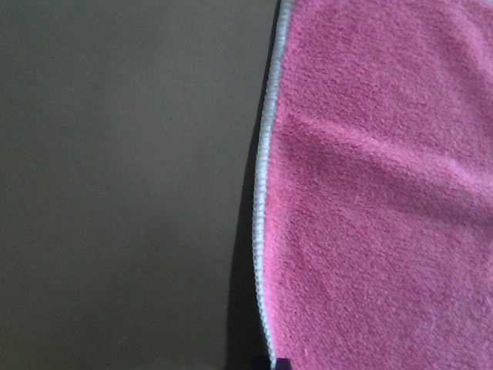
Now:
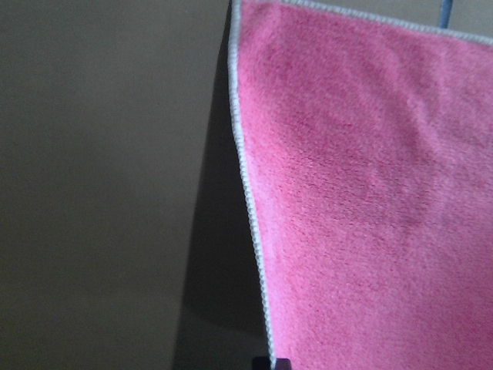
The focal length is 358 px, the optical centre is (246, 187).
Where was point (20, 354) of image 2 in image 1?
out of view
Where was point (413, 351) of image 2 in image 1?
out of view
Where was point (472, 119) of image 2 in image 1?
out of view
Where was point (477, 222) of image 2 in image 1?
out of view
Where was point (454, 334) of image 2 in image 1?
out of view
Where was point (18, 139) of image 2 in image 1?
out of view
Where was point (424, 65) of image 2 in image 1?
out of view
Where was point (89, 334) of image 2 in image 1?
out of view
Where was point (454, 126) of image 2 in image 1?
out of view
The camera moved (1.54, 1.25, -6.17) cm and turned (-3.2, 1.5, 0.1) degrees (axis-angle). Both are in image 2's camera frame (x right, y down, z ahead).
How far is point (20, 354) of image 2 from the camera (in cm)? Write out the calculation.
Same point in image 1: out of view, so can't triangulate
Depth ≈ 20.8 cm
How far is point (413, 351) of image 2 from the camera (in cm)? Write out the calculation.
Same point in image 1: out of view, so can't triangulate
Depth ≈ 23.9 cm
